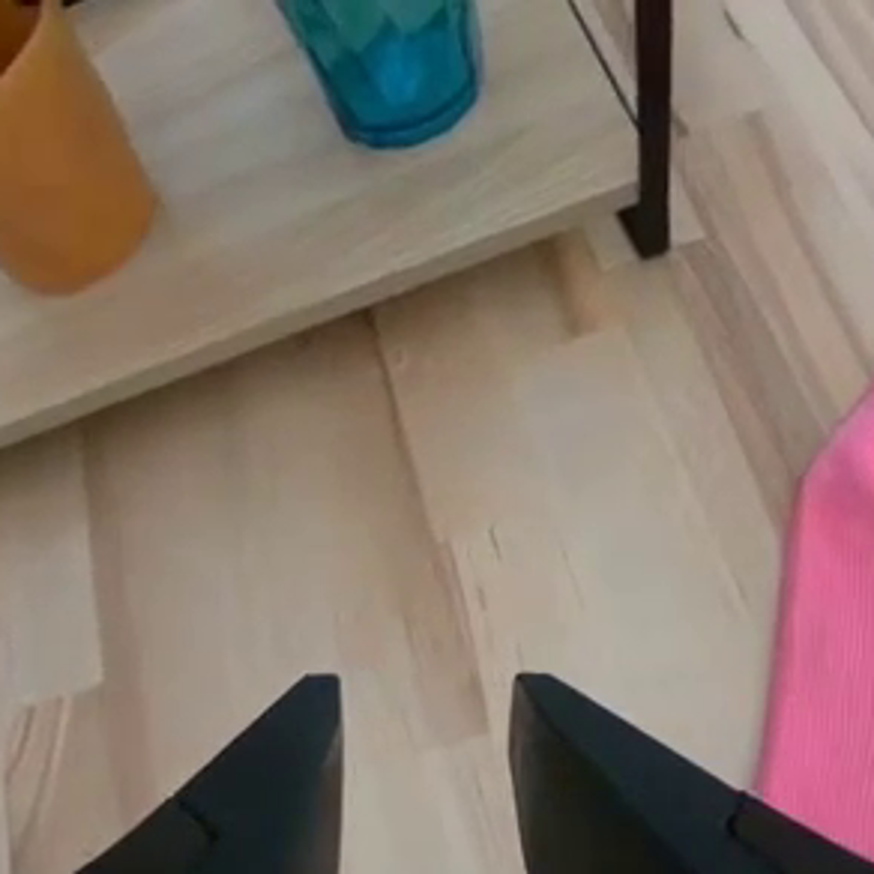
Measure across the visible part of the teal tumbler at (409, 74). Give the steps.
Real size: about 6.2 cm
Endpoints: (318, 74), (480, 74)
Size in pixels = 480 - 318 = 162 px
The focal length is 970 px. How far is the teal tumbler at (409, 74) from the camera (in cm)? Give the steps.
Depth = focal length * real size / size in pixels = 970 * 6.2 / 162 = 37.1 cm
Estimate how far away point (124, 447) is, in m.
0.419
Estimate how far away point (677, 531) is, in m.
0.336
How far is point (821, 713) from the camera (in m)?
0.295
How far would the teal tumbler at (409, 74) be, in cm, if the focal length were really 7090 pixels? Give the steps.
Depth = focal length * real size / size in pixels = 7090 * 6.2 / 162 = 271.3 cm
